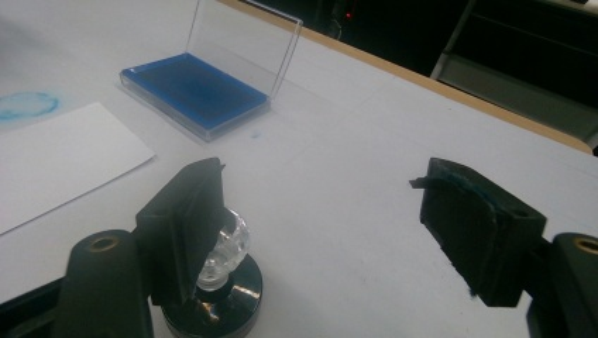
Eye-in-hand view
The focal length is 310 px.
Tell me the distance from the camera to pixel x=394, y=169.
Approximately 29.7cm.

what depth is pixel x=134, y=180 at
I'd estimate 23.2cm.

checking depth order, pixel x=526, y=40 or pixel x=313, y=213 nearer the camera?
pixel x=313, y=213

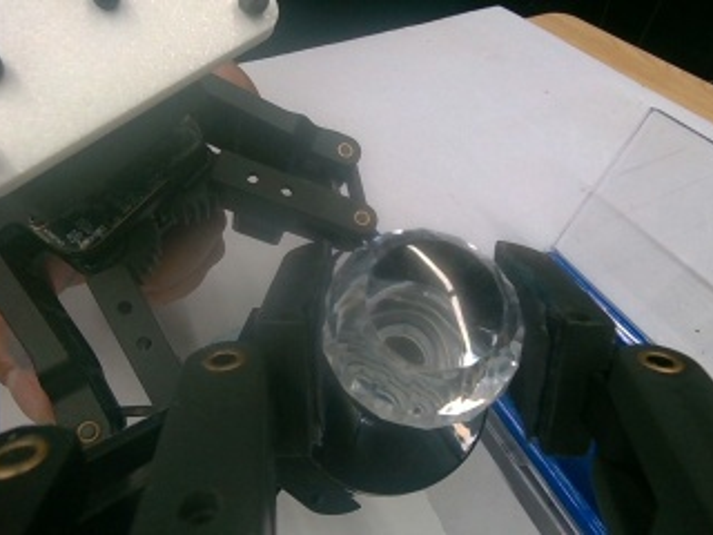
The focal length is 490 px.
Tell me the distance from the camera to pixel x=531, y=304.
Approximately 8.5cm.

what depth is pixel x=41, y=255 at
I'd estimate 12.9cm.

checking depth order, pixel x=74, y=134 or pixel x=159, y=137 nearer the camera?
pixel x=74, y=134

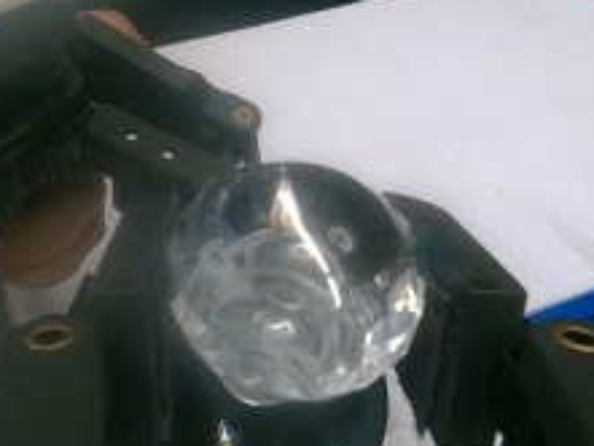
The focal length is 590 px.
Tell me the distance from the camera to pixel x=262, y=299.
Approximately 8.0cm.

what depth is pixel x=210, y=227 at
I'd estimate 8.7cm.

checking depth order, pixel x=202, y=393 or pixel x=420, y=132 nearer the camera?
pixel x=202, y=393

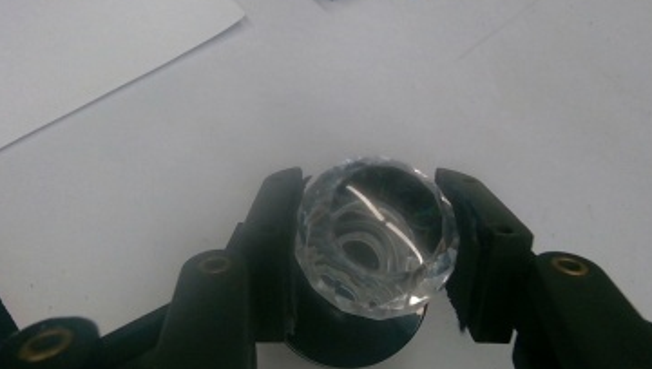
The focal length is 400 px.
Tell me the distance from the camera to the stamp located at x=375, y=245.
Approximately 8.9cm.

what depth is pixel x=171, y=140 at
I'd estimate 16.5cm.

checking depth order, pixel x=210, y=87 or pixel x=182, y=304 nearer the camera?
pixel x=182, y=304

